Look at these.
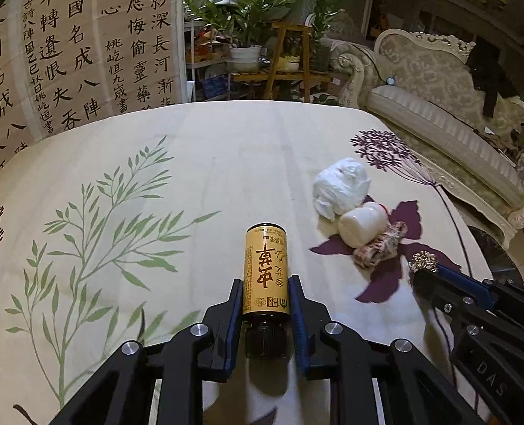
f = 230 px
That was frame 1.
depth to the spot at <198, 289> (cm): 12.8
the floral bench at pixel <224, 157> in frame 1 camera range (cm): 22.2
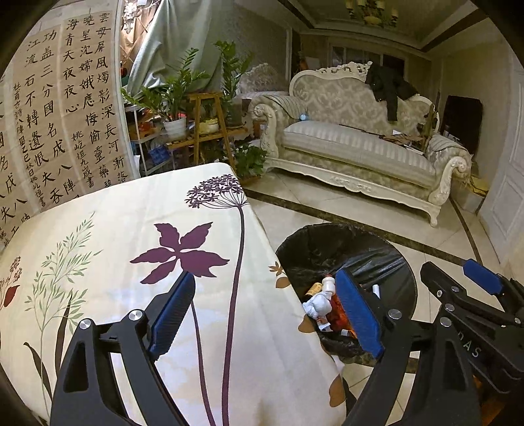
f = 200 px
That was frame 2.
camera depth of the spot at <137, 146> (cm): 109.6
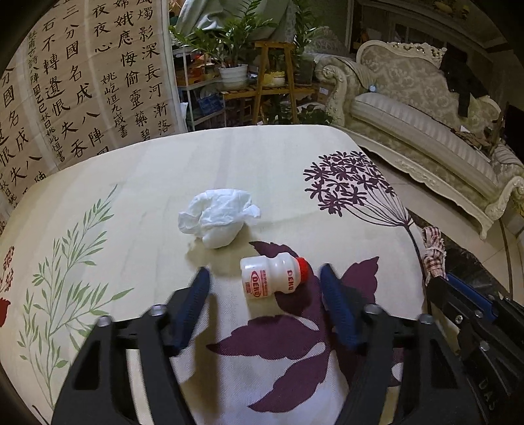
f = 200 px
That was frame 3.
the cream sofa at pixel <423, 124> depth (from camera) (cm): 88.5
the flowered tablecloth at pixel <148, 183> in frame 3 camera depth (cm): 19.7
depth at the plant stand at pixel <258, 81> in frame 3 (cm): 84.0
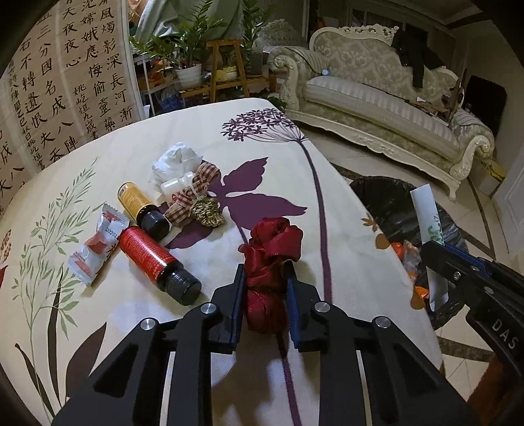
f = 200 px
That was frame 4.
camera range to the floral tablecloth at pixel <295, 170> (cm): 19.6
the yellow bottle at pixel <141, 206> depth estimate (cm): 13.8
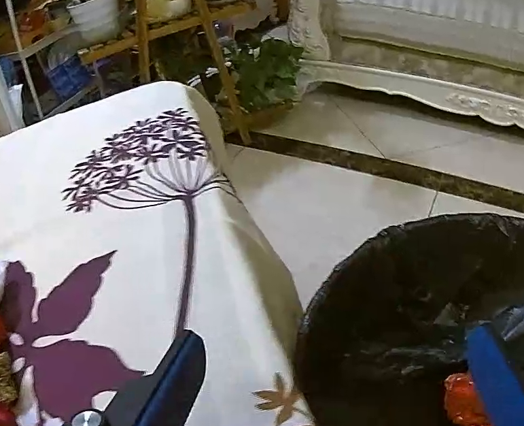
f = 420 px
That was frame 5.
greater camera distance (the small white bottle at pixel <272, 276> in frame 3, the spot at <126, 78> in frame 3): spot at <126, 78> in frame 3
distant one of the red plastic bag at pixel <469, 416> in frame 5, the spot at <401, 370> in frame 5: spot at <401, 370> in frame 5
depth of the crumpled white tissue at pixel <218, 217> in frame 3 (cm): 12.6
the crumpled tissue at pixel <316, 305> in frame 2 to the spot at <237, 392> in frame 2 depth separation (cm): 16.7
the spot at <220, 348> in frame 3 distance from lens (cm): 10.0
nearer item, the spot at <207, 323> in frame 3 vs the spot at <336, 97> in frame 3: spot at <207, 323> in frame 3
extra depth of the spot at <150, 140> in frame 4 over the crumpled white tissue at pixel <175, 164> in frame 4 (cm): 9.0
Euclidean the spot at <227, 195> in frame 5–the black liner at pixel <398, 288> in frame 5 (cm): 16.6
